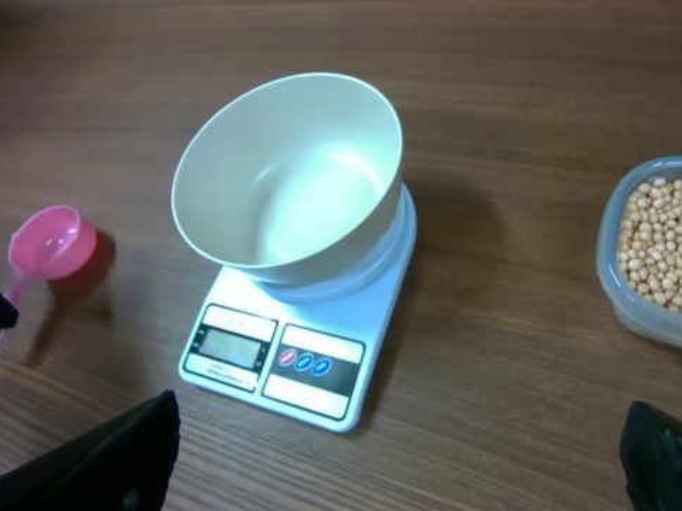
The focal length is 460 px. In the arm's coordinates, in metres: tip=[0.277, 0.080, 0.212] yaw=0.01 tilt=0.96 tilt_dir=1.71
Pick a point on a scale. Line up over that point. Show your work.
Scale: pixel (284, 339)
Spot straight below the gripper: (470, 487)
Error right in the image ≈ -0.129 m
Error up in the image ≈ 0.098 m
Image right, in the arm's axes = (cos(yaw), sin(yaw)) = (cos(0.01), sin(0.01)) = (1.000, 0.010)
Image up, in the arm's axes = (-sin(yaw), cos(yaw)) = (-0.010, 1.000)
Move = error right × image right + error up × image up = -0.129 × (1.000, 0.010) + 0.098 × (-0.010, 1.000) = (-0.130, 0.097) m
Goal = tip + move = (0.277, 0.080) + (-0.130, 0.097) = (0.147, 0.177) m
Distance to move = √((-0.130)² + 0.097²) = 0.162 m
Lined up before moving (within 0.02 m)? 0.162 ≥ 0.02, so no
